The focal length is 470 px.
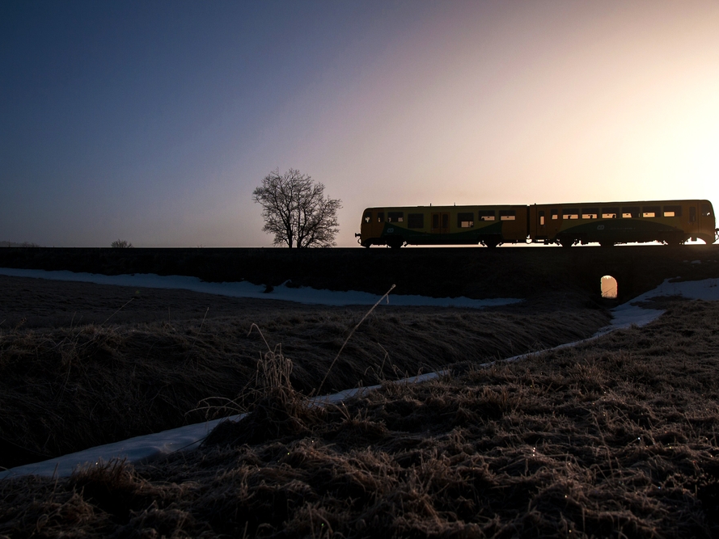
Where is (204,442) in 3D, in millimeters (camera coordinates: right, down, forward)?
(-1468, 1637, 4497)

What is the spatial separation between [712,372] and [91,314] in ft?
53.2

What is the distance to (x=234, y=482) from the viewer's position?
314 cm

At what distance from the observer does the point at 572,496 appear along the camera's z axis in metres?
2.64

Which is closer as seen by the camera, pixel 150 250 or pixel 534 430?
pixel 534 430

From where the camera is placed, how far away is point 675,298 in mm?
21788

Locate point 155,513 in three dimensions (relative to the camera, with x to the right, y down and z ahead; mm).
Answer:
(-1182, 1417, 2762)

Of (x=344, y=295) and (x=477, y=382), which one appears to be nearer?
(x=477, y=382)

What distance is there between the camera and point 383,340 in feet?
33.5

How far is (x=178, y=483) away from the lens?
338cm

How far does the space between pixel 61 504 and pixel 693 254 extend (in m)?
31.4

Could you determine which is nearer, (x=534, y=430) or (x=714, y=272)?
(x=534, y=430)

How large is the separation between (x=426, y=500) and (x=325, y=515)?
1.88 feet

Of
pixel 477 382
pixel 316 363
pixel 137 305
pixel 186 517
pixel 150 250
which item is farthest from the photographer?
pixel 150 250

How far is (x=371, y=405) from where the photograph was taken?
4846mm

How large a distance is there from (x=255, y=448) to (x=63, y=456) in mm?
2776

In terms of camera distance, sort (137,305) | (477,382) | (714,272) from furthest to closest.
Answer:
(714,272), (137,305), (477,382)

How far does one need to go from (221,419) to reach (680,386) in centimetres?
510

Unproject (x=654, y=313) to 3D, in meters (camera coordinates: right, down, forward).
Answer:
(11.34, 1.72, 18.13)

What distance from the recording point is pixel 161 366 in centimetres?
741

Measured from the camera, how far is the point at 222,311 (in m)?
18.5

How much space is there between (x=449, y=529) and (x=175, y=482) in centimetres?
204

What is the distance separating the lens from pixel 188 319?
1320 centimetres
